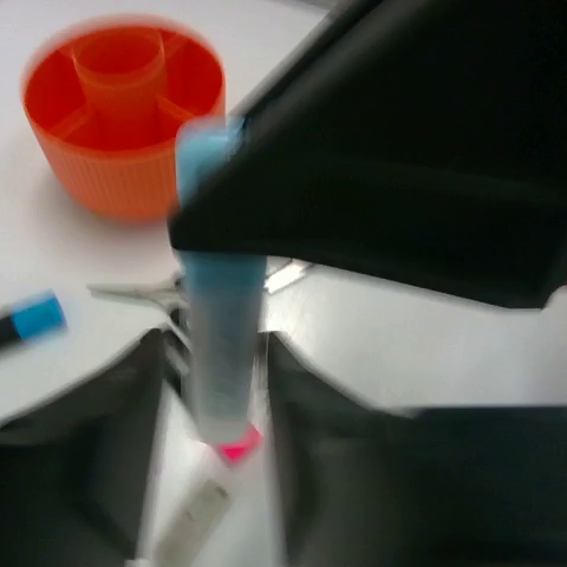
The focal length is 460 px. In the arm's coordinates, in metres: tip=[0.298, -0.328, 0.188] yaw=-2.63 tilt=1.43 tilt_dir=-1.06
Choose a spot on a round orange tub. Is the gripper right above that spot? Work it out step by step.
Round orange tub: pixel (111, 91)
Where the gripper would land: (213, 339)
Offset right in the picture ≈ -0.072 m
Offset up in the picture ≈ 0.207 m
Picture right, in the arm's axes = (cos(yaw), sin(yaw)) = (cos(-2.63), sin(-2.63)) = (-0.872, -0.490)
Picture up, in the arm's axes = (-sin(yaw), cos(yaw)) = (0.490, -0.872)
Move = offset right * picture right + offset up * picture up = -0.072 * (-0.872, -0.490) + 0.207 * (0.490, -0.872) = (0.164, -0.145) m
Target = tip + move = (0.298, -0.328) + (0.164, -0.145) = (0.462, -0.473) m
Distance to move = sqrt(0.164^2 + (-0.145)^2) = 0.219 m
Lined up (within 0.02 m)? 0.219 >= 0.02, so no
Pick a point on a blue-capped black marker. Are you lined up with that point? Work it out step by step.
Blue-capped black marker: pixel (34, 318)
Where the gripper would land: (213, 339)
Offset right in the picture ≈ -0.137 m
Offset up in the picture ≈ 0.093 m
Picture right, in the arm's axes = (cos(yaw), sin(yaw)) = (cos(-2.63), sin(-2.63)) = (-0.872, -0.490)
Picture up, in the arm's axes = (-sin(yaw), cos(yaw)) = (0.490, -0.872)
Move = offset right * picture right + offset up * picture up = -0.137 * (-0.872, -0.490) + 0.093 * (0.490, -0.872) = (0.165, -0.014) m
Target = tip + move = (0.298, -0.328) + (0.165, -0.014) = (0.463, -0.342) m
Distance to move = sqrt(0.165^2 + (-0.014)^2) = 0.166 m
Lined up (within 0.02 m)? 0.166 >= 0.02, so no
